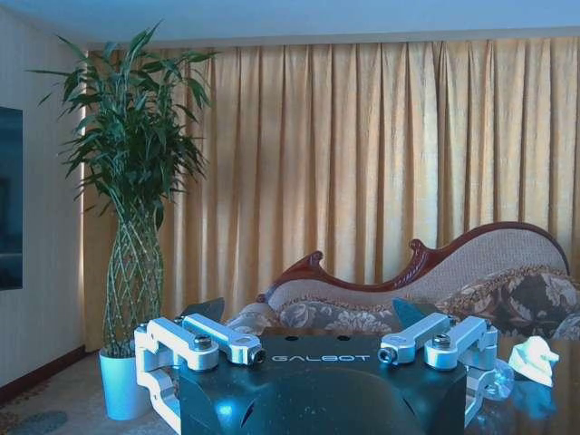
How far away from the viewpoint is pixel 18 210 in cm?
187.4

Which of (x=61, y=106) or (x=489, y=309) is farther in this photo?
(x=61, y=106)

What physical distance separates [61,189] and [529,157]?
3.304 meters

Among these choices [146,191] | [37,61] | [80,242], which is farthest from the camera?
[80,242]

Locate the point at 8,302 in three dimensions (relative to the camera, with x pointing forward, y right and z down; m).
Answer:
(2.107, -1.687, 0.477)

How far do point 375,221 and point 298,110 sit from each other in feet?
3.225

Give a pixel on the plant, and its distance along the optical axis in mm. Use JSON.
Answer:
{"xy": [136, 164], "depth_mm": 1907}

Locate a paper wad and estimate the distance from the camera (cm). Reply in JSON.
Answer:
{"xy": [534, 360], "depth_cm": 60.9}

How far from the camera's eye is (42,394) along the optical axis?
7.062 feet

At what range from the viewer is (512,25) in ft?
7.317

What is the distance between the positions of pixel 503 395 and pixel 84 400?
7.657 feet

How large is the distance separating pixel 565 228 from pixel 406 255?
1104mm

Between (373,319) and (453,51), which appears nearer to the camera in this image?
(373,319)

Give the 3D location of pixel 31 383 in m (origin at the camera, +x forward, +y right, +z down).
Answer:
(2.241, -1.650, 1.024)

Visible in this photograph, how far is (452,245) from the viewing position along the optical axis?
78.82 inches

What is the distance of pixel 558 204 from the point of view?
246.0cm

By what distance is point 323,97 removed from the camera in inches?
101.85

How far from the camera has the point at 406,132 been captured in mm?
2528

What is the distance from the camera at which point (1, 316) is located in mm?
2060
